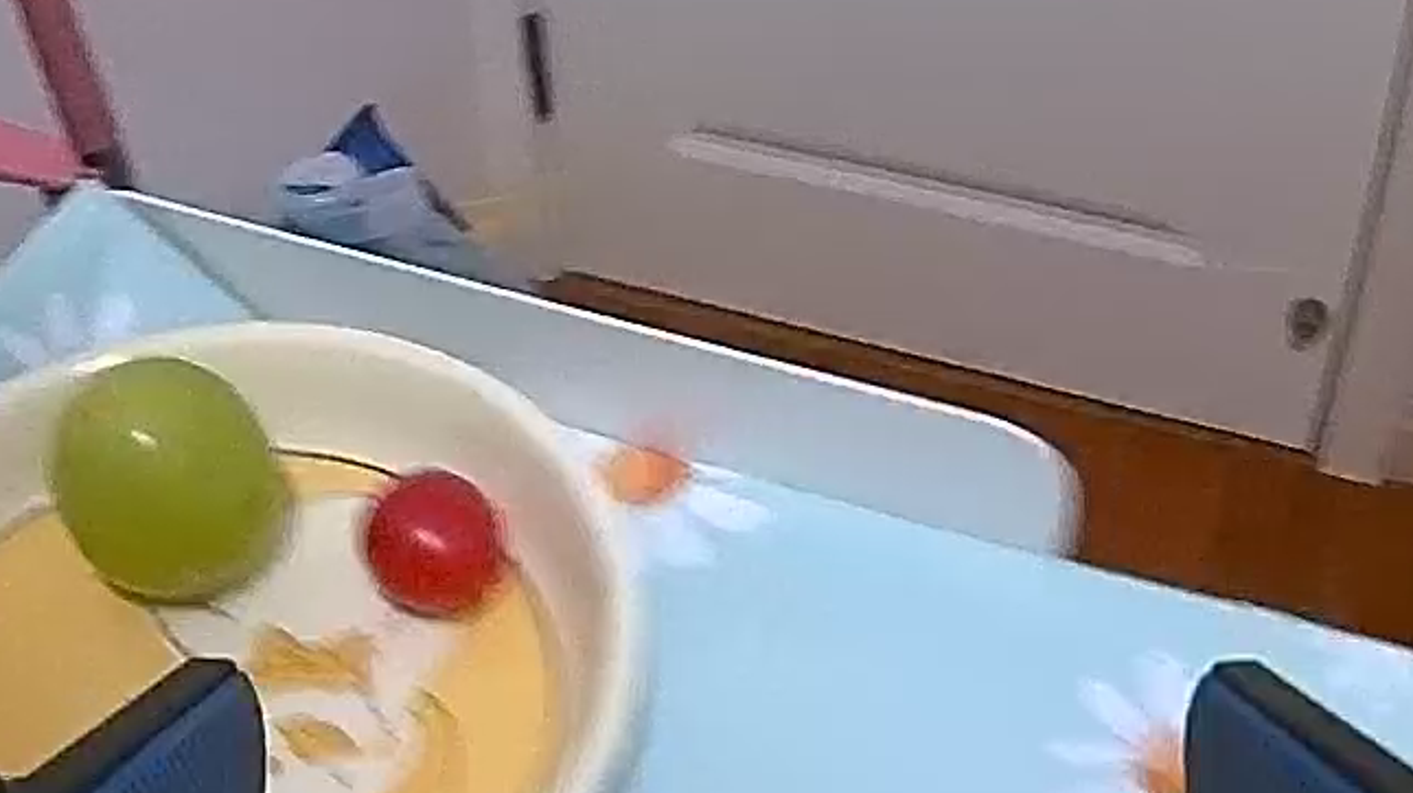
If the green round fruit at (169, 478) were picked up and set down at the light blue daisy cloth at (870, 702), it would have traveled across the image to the right.
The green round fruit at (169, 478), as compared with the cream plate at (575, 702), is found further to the left in the image.
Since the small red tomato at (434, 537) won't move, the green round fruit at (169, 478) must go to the right in the image to meet it.
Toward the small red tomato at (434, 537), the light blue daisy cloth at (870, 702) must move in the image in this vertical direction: up.
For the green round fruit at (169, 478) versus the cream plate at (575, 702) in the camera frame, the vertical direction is up.
